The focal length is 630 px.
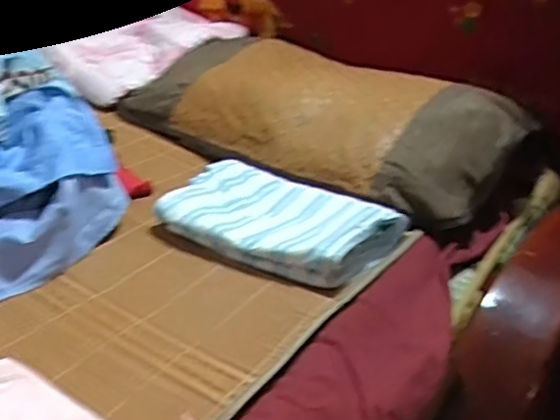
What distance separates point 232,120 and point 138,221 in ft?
0.85

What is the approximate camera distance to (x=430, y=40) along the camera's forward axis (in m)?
1.10

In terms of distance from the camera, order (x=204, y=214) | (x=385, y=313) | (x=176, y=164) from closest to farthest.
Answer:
(x=385, y=313) → (x=204, y=214) → (x=176, y=164)

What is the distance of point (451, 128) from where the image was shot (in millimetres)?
865

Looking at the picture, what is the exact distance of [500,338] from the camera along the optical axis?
525 mm

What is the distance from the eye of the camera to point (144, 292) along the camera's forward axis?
682 millimetres

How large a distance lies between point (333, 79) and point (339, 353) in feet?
1.77

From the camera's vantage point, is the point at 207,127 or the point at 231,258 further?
the point at 207,127

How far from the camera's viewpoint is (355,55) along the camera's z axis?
1.20m

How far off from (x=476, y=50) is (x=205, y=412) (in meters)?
0.77

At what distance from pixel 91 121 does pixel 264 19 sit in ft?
1.94

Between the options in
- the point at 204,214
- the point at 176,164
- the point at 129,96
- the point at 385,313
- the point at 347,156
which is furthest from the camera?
the point at 129,96

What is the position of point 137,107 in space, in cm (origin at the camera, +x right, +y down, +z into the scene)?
(-24.3, -17.6, 108.3)

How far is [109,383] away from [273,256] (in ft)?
0.74

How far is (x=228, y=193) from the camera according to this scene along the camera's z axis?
84.9 cm

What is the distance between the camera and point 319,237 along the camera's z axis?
2.325ft

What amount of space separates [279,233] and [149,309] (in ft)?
0.55

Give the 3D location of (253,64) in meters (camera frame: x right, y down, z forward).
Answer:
(-0.045, -0.246, 1.064)

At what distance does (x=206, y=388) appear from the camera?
558 mm

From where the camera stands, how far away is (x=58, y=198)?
2.317 feet

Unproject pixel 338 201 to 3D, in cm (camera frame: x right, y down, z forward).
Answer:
(7.7, -1.1, 81.9)

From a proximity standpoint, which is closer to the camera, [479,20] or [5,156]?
[5,156]

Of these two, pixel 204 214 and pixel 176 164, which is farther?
pixel 176 164
